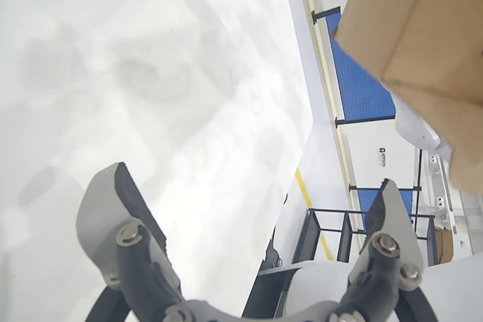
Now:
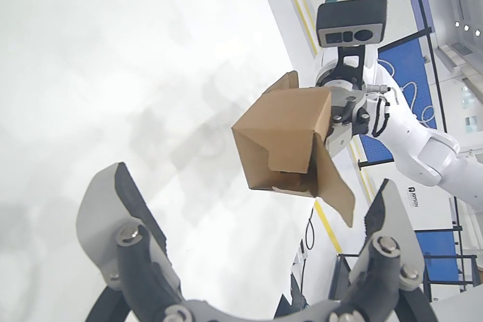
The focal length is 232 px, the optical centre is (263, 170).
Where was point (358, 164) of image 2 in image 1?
[335, 122]
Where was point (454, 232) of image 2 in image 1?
[414, 192]
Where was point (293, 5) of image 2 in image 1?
out of view
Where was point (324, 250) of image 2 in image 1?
[296, 205]
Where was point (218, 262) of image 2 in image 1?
[193, 237]
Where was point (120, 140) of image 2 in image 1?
[35, 70]
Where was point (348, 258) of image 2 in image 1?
[317, 213]
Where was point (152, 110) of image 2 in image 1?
[91, 24]
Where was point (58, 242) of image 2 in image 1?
out of view
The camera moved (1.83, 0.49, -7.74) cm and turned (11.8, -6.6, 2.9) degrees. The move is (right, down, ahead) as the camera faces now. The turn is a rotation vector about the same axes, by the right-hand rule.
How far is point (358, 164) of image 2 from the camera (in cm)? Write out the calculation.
Match in image 1: (335, 122)
Lens distortion: small
Without the rotation = (335, 122) rotated by (-11.8, 6.6, -2.9) degrees = (362, 165)
Disparity in x = 362 - 358 = 4 px, too small to triangulate
Estimated depth: about 351.0 cm
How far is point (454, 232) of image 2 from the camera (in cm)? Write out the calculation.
Match in image 1: (414, 192)
Lens distortion: too large to triangulate
Estimated depth: about 322.6 cm
